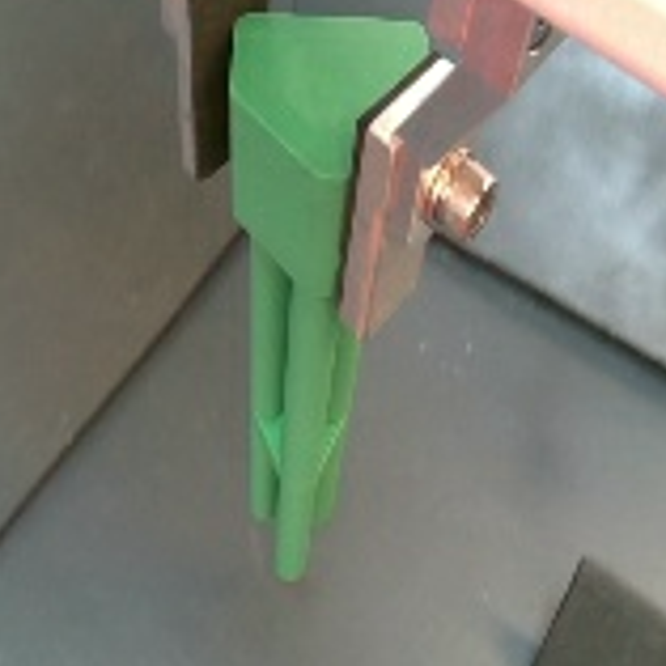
Could you tell me how far apart the spot at pixel 31,209 and the spot at pixel 460,612 really are?

Looks like 23.0 cm.

Compute the depth of the spot at pixel 36,40 in camera coordinates.

The spot at pixel 36,40 sits about 29.2 cm away.

From the viewpoint of this shot, is the spot at pixel 31,209 under 17 cm away?

No

What's the camera-distance offset of the spot at pixel 460,612 beyond the spot at pixel 303,116?

The spot at pixel 460,612 is 15.7 cm farther back.

nearer the camera? the spot at pixel 61,142 or the spot at pixel 214,243

The spot at pixel 61,142 is in front.

I want to know how far the spot at pixel 78,358 is from the camera.

It's about 30.0 cm away.

Straight-line distance, the spot at pixel 78,358 to the spot at pixel 303,116?

About 20.8 cm apart.

